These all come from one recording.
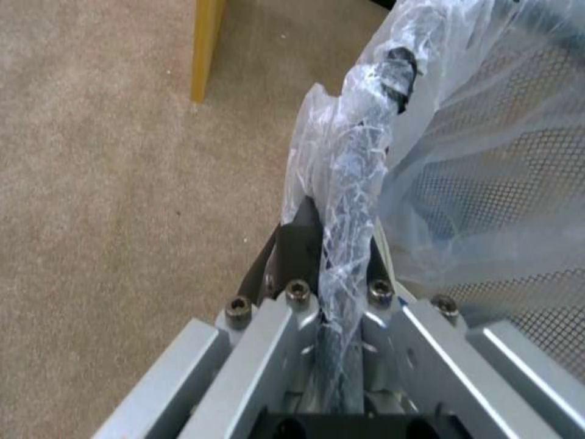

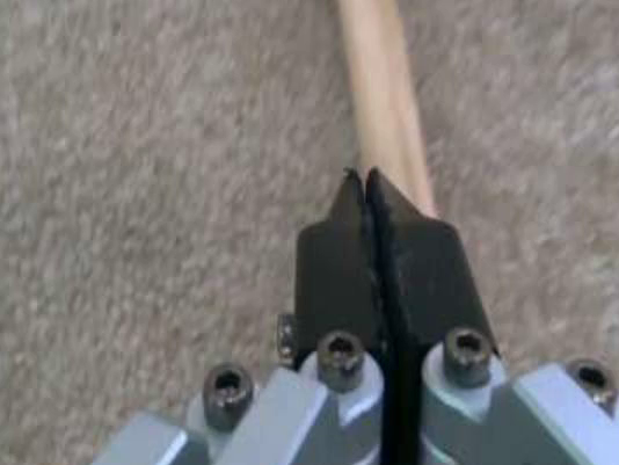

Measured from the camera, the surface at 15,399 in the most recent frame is 151 mm away.
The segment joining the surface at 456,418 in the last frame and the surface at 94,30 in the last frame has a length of 124 mm.
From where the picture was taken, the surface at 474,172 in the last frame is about 160 mm away.
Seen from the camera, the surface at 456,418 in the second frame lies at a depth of 88 mm.
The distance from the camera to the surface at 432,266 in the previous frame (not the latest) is 242 mm.
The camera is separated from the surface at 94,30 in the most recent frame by 156 mm.
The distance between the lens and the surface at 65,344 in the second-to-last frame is 366 mm.
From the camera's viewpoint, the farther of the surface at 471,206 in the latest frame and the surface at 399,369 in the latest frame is the surface at 471,206 in the latest frame.
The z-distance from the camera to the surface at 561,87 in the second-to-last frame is 157 mm.
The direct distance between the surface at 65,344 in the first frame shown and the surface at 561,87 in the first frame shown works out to 504 mm.
